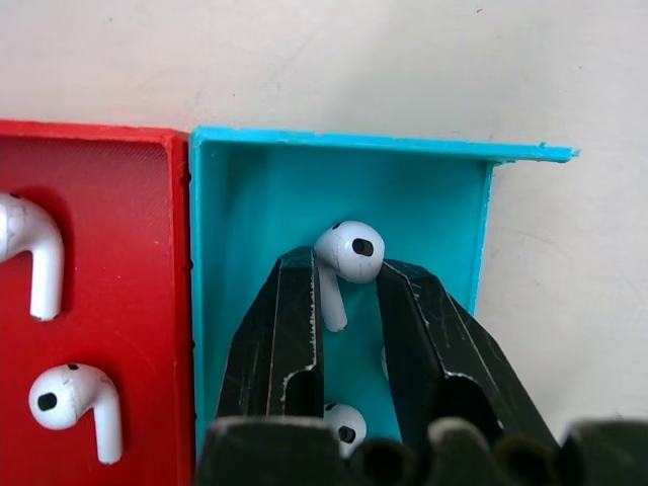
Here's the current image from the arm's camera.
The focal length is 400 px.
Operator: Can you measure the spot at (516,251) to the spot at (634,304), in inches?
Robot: Best guess: 1.8 inches.
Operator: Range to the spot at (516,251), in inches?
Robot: Its depth is about 4.5 inches.
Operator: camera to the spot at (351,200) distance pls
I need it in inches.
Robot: The camera is 4.1 inches from the spot at (351,200).
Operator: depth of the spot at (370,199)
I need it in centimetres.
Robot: Somewhere near 10.4 centimetres.
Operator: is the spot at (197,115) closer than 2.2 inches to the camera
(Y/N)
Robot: N.
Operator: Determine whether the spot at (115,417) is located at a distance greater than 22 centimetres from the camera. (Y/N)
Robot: N.
